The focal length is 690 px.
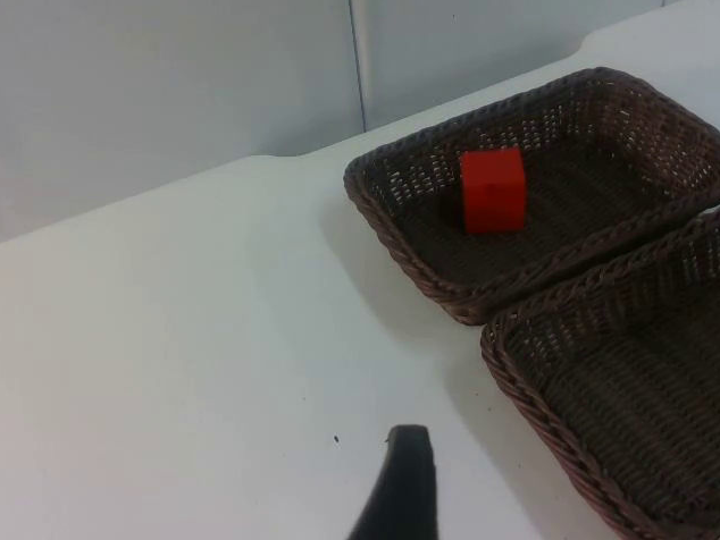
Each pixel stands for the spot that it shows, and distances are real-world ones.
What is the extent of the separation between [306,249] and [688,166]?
33.3 centimetres

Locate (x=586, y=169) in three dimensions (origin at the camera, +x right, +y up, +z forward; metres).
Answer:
(0.206, 0.091, 0.636)

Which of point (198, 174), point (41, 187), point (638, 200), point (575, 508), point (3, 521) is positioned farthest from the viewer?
point (198, 174)

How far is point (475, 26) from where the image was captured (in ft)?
2.450

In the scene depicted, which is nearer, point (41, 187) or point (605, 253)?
point (605, 253)

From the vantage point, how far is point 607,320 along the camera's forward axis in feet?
1.658

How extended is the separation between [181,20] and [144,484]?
38.4 centimetres

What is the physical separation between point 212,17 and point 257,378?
0.319m

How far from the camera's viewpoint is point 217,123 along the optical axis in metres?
0.688

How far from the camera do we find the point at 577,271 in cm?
50.2

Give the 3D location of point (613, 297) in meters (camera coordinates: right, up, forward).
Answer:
(0.181, -0.020, 0.498)

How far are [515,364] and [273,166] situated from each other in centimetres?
36.9

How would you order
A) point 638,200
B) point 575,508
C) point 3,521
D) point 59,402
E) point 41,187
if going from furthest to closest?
1. point 41,187
2. point 638,200
3. point 59,402
4. point 3,521
5. point 575,508

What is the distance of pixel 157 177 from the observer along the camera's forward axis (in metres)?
0.699

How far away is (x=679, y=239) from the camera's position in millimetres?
506

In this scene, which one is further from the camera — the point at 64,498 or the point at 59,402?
the point at 59,402

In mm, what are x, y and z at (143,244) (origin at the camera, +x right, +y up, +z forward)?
(-202, 24, 654)

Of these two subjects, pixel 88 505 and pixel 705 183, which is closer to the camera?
pixel 88 505

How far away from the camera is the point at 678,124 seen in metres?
0.594

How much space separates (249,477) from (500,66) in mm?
543

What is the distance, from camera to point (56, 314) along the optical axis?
60.4cm

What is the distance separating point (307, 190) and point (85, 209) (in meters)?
0.217

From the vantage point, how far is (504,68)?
80.3 centimetres
